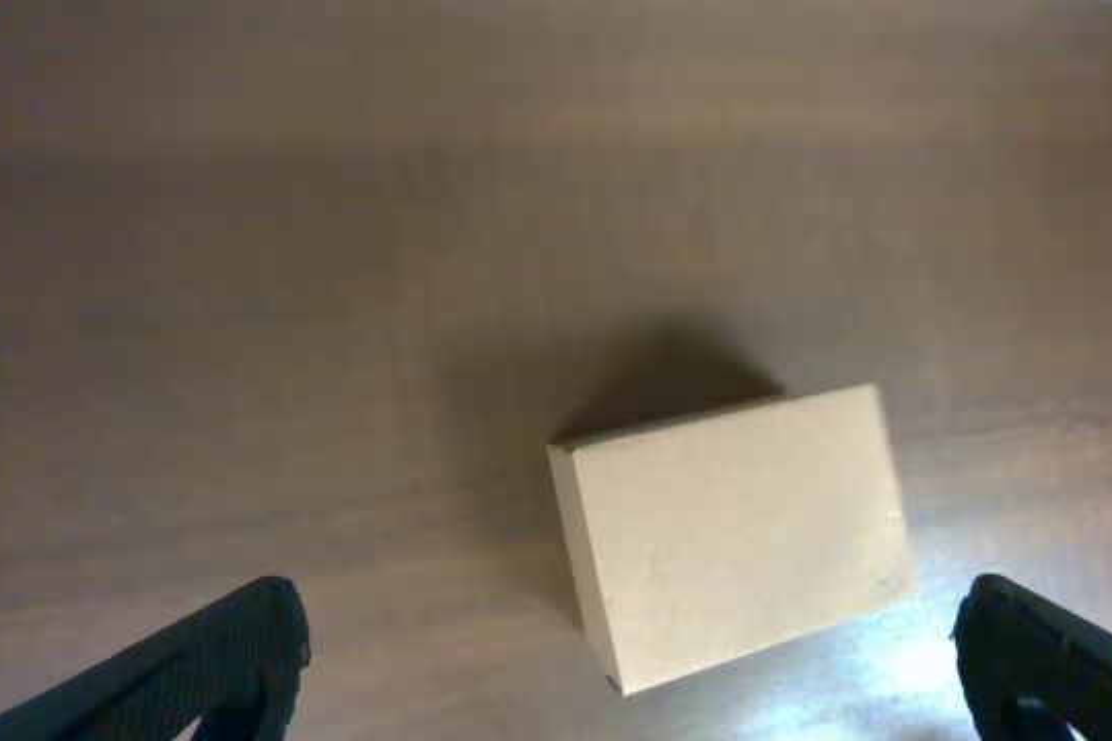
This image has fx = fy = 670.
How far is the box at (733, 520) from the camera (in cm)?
38.5
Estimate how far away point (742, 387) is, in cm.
50.4
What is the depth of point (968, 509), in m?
0.551
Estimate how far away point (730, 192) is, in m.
0.516
